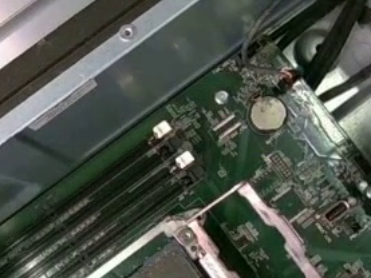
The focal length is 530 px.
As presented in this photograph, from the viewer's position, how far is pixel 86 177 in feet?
0.99

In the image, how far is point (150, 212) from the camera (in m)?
0.30

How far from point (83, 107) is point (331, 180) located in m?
0.16

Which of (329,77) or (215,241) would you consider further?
(329,77)

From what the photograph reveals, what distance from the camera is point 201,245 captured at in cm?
29.2

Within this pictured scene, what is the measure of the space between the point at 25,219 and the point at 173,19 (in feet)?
0.59

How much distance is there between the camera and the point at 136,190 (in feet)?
0.98

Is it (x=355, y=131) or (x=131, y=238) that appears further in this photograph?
(x=355, y=131)

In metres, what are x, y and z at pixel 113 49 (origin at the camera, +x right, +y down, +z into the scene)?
(-0.022, -0.026, 0.159)

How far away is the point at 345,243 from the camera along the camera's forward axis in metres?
0.30

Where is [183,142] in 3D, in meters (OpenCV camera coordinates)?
(-0.001, 0.002, 0.302)

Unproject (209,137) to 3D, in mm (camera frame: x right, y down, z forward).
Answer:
(14, -1, 306)

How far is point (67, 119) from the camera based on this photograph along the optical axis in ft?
0.69

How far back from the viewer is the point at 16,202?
11.38 inches

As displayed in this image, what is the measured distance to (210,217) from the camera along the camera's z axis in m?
0.30

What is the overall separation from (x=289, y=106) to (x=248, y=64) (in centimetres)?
3.4

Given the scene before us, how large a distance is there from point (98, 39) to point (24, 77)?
0.081 feet

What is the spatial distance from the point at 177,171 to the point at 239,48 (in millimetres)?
80

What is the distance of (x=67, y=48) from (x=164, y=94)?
142 millimetres

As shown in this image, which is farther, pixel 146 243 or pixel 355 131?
pixel 355 131

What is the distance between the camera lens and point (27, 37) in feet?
1.07
